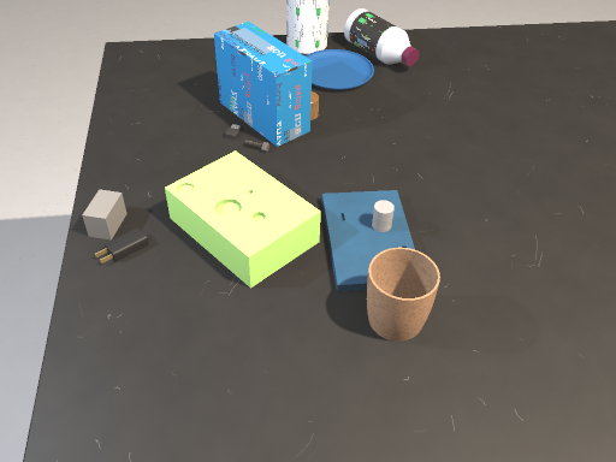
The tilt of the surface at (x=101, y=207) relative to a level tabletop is 0°.
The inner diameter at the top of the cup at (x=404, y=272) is 6.9 cm.
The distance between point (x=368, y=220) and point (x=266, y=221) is 14.2 cm.
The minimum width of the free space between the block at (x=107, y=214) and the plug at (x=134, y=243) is 1.4 cm.
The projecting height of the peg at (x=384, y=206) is 3.2 cm.
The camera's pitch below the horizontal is 44°.
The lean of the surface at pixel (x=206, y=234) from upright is 0°.
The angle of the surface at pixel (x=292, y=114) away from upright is 0°.
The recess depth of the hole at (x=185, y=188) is 0.3 cm.
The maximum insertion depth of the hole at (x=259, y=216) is 0.6 cm.
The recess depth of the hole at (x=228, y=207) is 0.6 cm.
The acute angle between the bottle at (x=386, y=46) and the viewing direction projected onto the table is 39°.
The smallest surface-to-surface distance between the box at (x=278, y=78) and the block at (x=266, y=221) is 9.6 cm.
